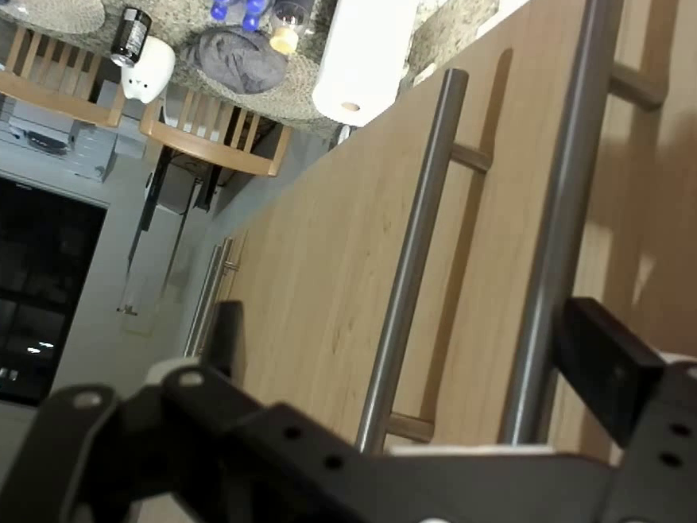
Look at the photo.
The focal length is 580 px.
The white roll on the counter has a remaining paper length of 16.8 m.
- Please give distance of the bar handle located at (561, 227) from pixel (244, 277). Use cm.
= 62.4
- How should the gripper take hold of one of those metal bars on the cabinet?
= Close the fingers around the middle of the bar and pull gently and straight out from the cabinet front.
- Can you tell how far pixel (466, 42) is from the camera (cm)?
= 105.8
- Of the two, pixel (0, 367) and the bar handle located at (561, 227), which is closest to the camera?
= bar handle located at (561, 227)
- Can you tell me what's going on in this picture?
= A black gripper is reaching toward wooden cabinet fronts with long metal bar handles in a kitchen, with a cluttered speckled counter, wooden chairs and a dark window beyond.
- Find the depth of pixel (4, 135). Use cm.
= 416.0
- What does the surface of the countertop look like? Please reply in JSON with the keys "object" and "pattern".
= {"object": "countertop", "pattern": "speckled"}
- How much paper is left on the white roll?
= The white roll has 16.8 m of paper left.
